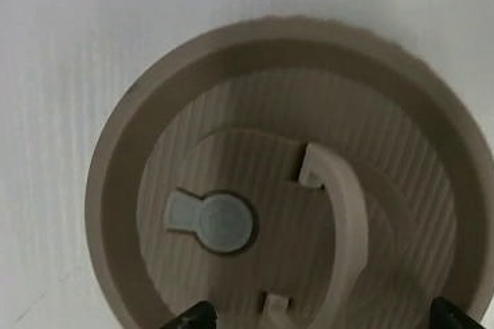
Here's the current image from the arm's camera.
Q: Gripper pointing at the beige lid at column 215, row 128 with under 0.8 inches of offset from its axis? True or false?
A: False.
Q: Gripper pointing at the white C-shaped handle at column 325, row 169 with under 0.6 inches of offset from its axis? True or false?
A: False.
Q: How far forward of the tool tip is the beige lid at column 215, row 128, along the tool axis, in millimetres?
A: I'd say 36 millimetres.
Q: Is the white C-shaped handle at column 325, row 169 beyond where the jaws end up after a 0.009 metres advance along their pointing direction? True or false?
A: True.
